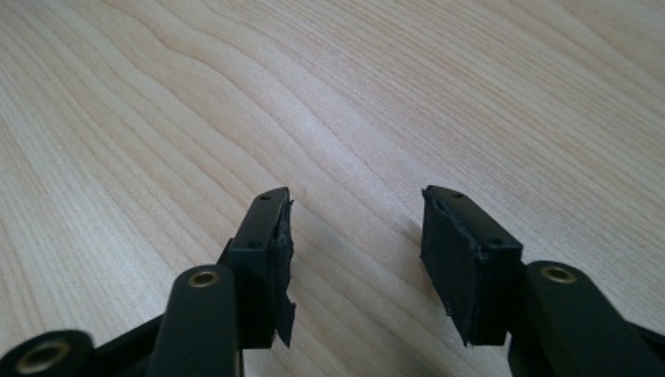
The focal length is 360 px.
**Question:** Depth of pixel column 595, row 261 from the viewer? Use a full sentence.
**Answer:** From the lens, pixel column 595, row 261 is about 10.8 centimeters away.

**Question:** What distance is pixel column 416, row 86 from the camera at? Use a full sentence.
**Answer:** Pixel column 416, row 86 sits 13.8 centimeters from the camera.

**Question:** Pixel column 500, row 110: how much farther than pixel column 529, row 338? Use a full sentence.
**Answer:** The depth gap between pixel column 529, row 338 and the farther pixel column 500, row 110 is 6.9 centimeters.

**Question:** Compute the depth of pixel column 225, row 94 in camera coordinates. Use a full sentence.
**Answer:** From where the picture was taken, pixel column 225, row 94 is about 14.1 centimeters away.

